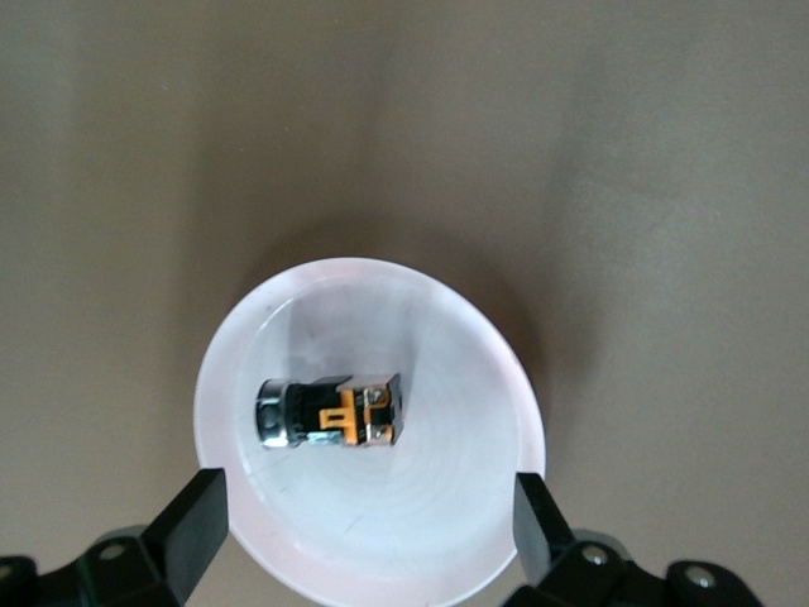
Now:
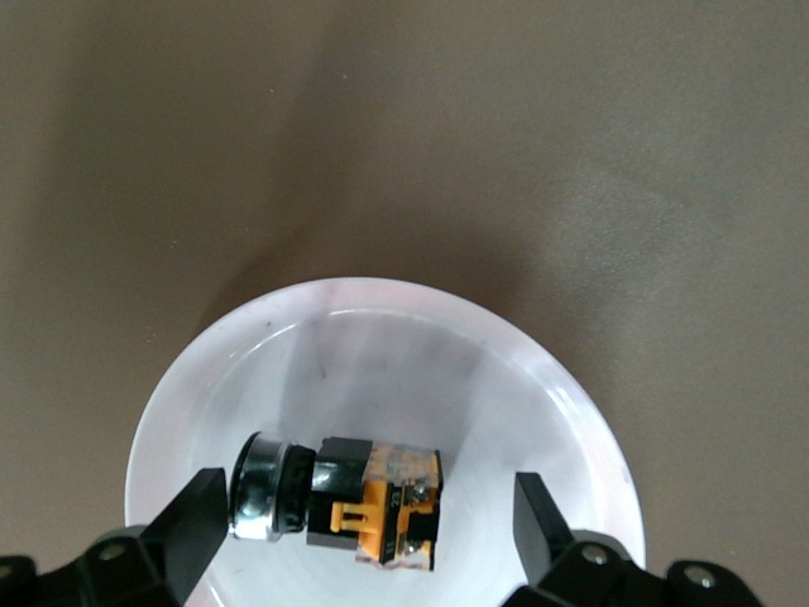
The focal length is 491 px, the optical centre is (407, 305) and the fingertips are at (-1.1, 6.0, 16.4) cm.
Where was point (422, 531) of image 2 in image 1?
[382, 419]
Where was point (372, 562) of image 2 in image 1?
[353, 445]
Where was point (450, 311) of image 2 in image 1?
[384, 274]
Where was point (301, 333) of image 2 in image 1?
[292, 310]
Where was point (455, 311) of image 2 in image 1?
[386, 273]
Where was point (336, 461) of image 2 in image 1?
[321, 386]
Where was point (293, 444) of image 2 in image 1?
[292, 383]
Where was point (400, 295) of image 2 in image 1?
[352, 268]
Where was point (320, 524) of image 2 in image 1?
[314, 426]
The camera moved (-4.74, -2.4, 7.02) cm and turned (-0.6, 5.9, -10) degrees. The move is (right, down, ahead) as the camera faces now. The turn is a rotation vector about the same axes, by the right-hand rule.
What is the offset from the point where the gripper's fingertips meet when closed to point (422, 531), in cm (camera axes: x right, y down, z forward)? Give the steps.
In image 1: (382, 419)
Lens distortion: small
With the camera's turn undone = (382, 419) rotated by (0.6, -5.9, 10) degrees = (312, 404)
Disparity in y = 404 - 531 = -127 px
Pixels from centre = 404 - 305 = 99 px
Depth = (focal length * move down - pixels from centre * move ahead) / disparity = (491 * (-2.4) - 99 * 7.02) / (-127) = (-1178.4 - 694.98) / (-127) = -1873.38 / (-127) = 14.8 cm
Right of the camera = (x - centre x) * depth / focal length = (422 - 407) * 14.8 / 491 = 0.5 cm
Down from the camera = (y - centre y) * depth / focal length = (531 - 305) * 14.8 / 491 = 6.8 cm
Offset = (right, down, depth) - fingertips = (0.5, 6.8, 14.8) - (-1.1, 6.0, 16.4) = (1.6, 0.8, -1.6) cm
Is that point where the fingertips would close? yes
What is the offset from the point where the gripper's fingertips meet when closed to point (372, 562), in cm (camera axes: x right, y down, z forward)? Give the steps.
In image 1: (353, 445)
Lens distortion: small
With the camera's turn undone = (353, 445) rotated by (0.6, -5.9, 10) degrees = (278, 426)
Disparity in y = 426 - 562 = -136 px
Pixels from centre = 426 - 305 = 121 px
Depth = (focal length * move down - pixels from centre * move ahead) / disparity = (491 * (-2.4) - 121 * 7.02) / (-136) = (-1178.4 - 849.42) / (-136) = -2027.82 / (-136) = 14.9 cm
Right of the camera = (x - centre x) * depth / focal length = (372 - 407) * 14.9 / 491 = -1.1 cm
Down from the camera = (y - centre y) * depth / focal length = (562 - 305) * 14.9 / 491 = 7.8 cm
Offset = (right, down, depth) - fingertips = (-1.1, 7.8, 14.9) - (-1.1, 6.0, 16.4) = (0.0, 1.8, -1.5) cm
Is that point where the fingertips would close? maybe
